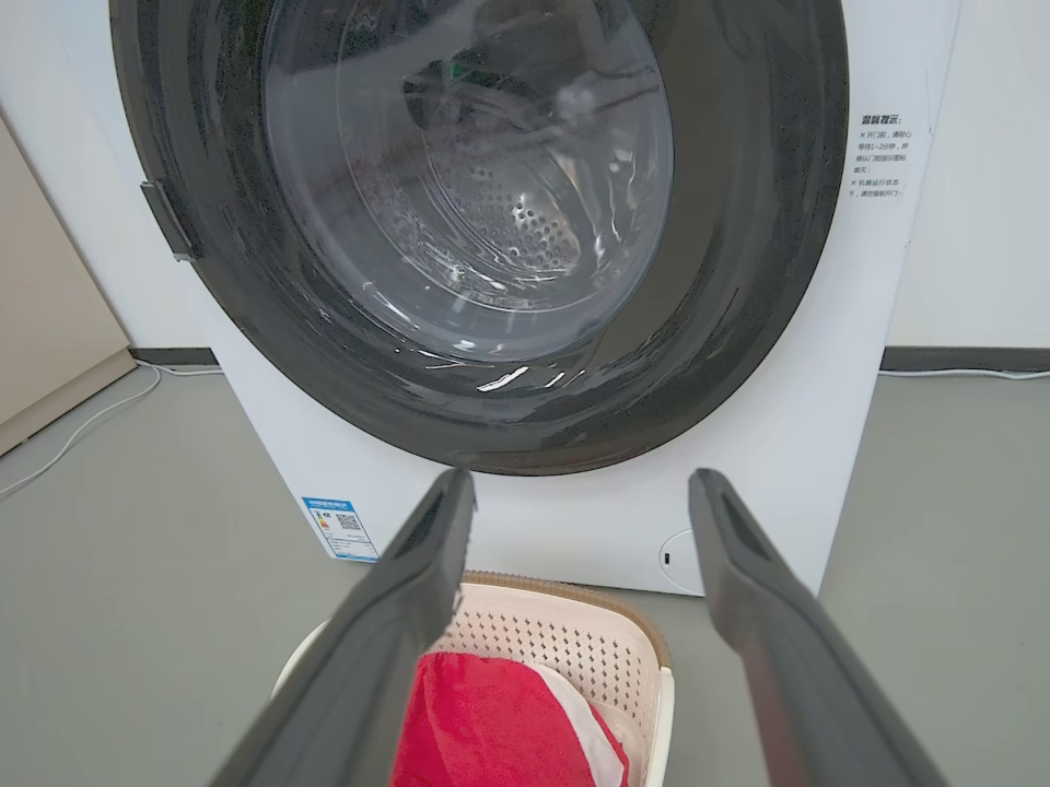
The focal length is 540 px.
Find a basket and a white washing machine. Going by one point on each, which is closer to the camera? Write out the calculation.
Basket: at (532, 621), depth ≈ 52.8 cm
White washing machine: at (536, 211), depth ≈ 42.1 cm
Comparison: 42.1 < 52.8
Closer to the camera: white washing machine
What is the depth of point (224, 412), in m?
1.194
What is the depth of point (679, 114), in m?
0.326
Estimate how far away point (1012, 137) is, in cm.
79.5
